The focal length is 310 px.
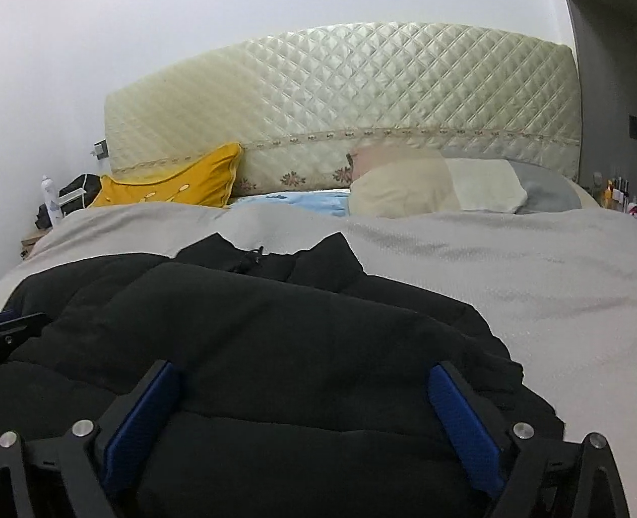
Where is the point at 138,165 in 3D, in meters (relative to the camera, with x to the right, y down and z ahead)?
(-0.683, -0.370, 1.011)

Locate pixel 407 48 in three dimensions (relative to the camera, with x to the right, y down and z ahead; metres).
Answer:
(0.261, -0.601, 0.710)

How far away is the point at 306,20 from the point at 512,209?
0.818m

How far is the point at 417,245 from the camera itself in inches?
17.24

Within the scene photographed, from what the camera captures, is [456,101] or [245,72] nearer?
[456,101]

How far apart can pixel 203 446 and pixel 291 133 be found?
3.009 feet

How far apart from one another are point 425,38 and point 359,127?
0.354 metres

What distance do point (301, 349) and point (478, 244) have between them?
15.01 inches

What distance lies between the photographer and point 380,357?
0.392 feet

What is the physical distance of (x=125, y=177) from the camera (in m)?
1.024

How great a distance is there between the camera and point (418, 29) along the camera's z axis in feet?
2.222

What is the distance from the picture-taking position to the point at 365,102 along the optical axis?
806 mm

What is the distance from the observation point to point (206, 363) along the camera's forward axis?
0.116 metres

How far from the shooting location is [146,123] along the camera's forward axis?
941mm

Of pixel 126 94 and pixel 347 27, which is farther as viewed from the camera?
pixel 126 94

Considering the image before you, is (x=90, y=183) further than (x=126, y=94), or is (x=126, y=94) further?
(x=90, y=183)

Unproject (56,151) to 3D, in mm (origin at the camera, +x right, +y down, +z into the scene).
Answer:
(-1335, -590, 1101)

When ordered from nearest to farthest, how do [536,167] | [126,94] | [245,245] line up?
1. [245,245]
2. [536,167]
3. [126,94]

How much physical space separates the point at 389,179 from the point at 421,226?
0.211 meters

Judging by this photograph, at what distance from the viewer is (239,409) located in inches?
4.12

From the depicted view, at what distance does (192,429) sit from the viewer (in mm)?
90

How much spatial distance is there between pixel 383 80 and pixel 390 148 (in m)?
0.206

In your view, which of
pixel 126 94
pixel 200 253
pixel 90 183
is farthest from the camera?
pixel 90 183
